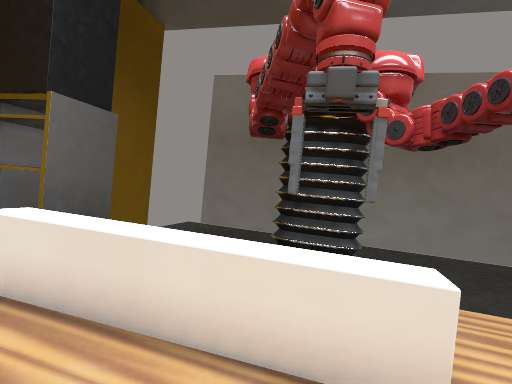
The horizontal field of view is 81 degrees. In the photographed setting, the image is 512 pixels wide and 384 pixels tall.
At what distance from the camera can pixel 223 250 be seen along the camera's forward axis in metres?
0.21

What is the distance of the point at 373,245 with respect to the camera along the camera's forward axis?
5.33m

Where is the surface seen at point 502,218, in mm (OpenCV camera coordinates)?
(3974, 427, 4795)

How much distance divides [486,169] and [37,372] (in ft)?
20.04

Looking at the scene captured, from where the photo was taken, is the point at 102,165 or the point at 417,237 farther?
the point at 417,237

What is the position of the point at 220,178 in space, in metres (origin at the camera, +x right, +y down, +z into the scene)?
(-0.734, -0.279, 6.150)

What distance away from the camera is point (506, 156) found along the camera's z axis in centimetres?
478.5

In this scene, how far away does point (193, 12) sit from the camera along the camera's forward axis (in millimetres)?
3859

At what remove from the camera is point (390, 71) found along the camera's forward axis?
808 mm

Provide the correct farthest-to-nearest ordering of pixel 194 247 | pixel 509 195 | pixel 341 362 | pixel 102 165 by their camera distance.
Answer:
pixel 509 195 > pixel 102 165 > pixel 194 247 > pixel 341 362

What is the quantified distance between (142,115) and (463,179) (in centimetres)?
514.0

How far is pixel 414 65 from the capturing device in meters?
0.82

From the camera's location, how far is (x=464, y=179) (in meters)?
4.94

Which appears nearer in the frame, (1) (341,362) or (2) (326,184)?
(1) (341,362)

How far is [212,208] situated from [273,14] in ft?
12.25

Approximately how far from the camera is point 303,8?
0.45 metres

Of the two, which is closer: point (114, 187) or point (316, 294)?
point (316, 294)

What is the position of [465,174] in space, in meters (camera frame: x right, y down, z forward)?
(3.480, -0.291, 4.941)

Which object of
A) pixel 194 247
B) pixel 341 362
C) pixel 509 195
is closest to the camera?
pixel 341 362

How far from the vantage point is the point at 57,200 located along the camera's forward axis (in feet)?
4.92

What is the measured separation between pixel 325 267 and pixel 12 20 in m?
2.04

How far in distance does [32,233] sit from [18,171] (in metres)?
1.96

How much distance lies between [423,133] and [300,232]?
1.712 feet
